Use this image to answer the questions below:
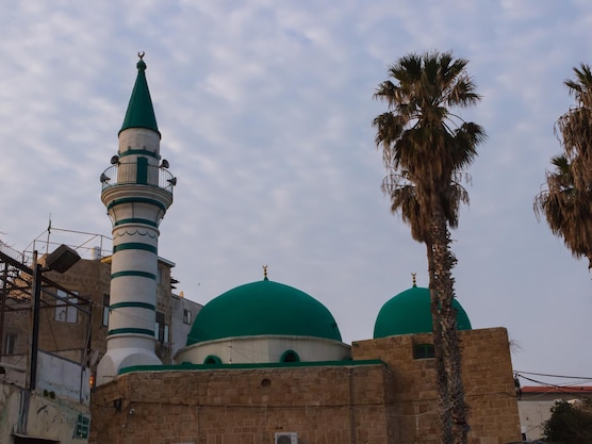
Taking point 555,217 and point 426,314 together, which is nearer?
point 555,217

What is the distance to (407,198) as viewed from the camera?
1983 centimetres

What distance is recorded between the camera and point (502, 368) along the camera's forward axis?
21577 mm

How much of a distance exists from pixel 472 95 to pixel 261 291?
11.1 metres

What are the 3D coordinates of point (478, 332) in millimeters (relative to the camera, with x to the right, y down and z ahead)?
(5299, 3215, 22085)

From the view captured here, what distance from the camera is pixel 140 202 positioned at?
25.2 meters

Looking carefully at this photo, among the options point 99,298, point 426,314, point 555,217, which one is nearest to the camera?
point 555,217

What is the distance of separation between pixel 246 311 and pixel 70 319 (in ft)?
26.4

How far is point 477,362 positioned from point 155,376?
30.0 ft

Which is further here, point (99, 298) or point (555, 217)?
point (99, 298)

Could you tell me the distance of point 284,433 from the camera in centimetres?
2051

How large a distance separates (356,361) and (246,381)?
312cm

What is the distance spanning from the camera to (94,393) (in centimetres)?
2177

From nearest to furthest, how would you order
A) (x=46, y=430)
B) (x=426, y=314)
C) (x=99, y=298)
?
1. (x=46, y=430)
2. (x=426, y=314)
3. (x=99, y=298)

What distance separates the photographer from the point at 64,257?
48.1 feet

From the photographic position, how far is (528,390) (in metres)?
42.2

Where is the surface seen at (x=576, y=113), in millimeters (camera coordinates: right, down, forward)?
(5506, -2132, 14962)

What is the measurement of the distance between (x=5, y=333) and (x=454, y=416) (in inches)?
715

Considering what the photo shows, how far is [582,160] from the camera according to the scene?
48.0 ft

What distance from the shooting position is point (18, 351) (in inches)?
1089

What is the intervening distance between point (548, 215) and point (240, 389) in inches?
373

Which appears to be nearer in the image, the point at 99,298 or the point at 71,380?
the point at 71,380

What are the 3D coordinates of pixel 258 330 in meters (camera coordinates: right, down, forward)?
(-1.20, 3.46, 24.11)
